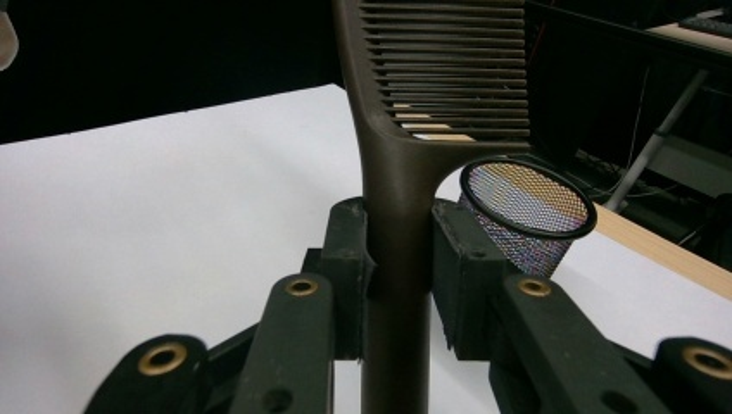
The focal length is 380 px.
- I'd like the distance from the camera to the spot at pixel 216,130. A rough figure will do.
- roughly 45 cm
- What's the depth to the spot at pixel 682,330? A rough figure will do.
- roughly 30 cm
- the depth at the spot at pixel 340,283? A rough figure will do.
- roughly 7 cm
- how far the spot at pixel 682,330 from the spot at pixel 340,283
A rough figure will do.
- roughly 36 cm
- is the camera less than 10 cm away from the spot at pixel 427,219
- yes
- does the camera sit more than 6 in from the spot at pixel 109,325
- yes
